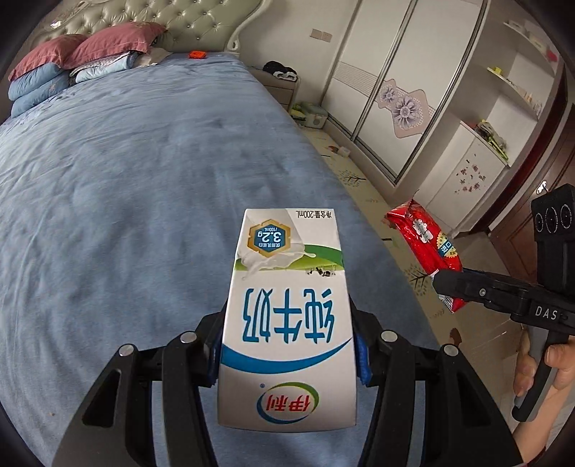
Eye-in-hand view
[request] Which one's further back, the blue bed at x=126, y=198 or the spot at x=325, y=366?
[reply] That would be the blue bed at x=126, y=198.
[request] Which one's further back, the red bag at x=424, y=244 or the spot at x=442, y=128?
[reply] That would be the spot at x=442, y=128.
[request] Which one's further back, the spot at x=358, y=284 or the spot at x=348, y=385?
[reply] That would be the spot at x=358, y=284.
[request] Which one's further back, the spot at x=358, y=187 or the spot at x=434, y=316?
[reply] That would be the spot at x=358, y=187.
[request] How far is the blue bed at x=126, y=198 to the red bag at x=424, y=244?
[reply] I'd say 28.4 centimetres.
[request] Estimate how far from the lens the spot at x=375, y=249 is.
[reply] Somewhere near 24.9 centimetres.
[request] Calculate the distance from the spot at x=434, y=316 to the spot at x=442, y=128.
[reply] Straight line: 100.3 centimetres.
